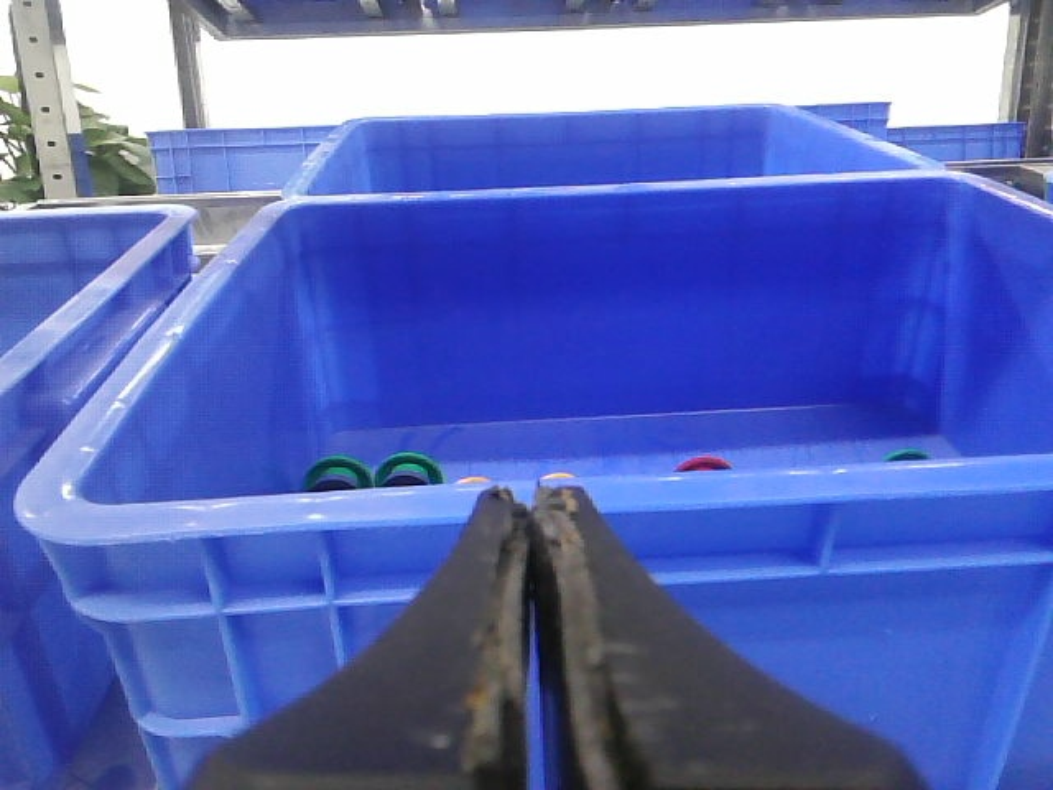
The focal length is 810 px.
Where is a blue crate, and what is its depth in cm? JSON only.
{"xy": [496, 152], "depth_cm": 77.1}
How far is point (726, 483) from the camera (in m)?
0.213
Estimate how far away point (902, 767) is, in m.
0.052
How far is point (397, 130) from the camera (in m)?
0.760
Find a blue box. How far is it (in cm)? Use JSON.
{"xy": [792, 328], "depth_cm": 53.0}
